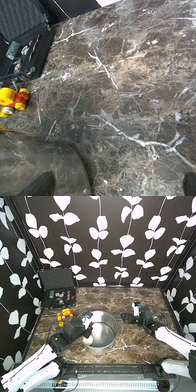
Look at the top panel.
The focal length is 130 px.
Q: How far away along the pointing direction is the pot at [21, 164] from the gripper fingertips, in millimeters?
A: 52 mm forward.
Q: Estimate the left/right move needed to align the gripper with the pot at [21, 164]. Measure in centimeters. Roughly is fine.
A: Around 12 cm to the left.
